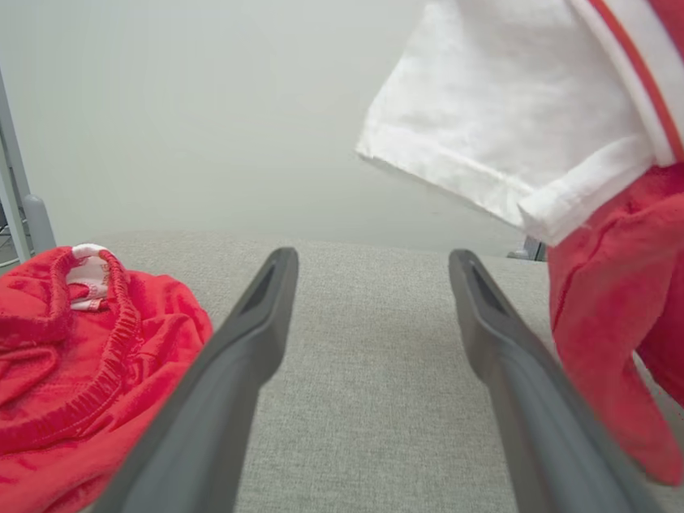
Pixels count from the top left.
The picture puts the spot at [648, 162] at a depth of 12.7 centimeters.
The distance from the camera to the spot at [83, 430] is 22.3 centimeters.
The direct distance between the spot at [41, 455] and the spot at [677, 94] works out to 31.1 centimeters.
